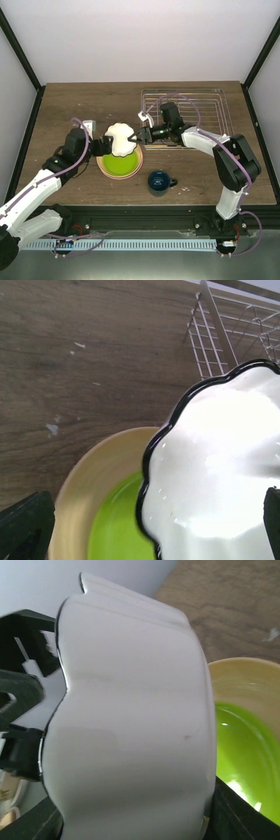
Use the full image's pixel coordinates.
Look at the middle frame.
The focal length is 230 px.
> From the tips of the fingers, how far is it to the white scalloped bowl located at (231, 459)?
[1] 8.6 centimeters [2] 12.7 centimeters [3] 5.9 centimeters
1
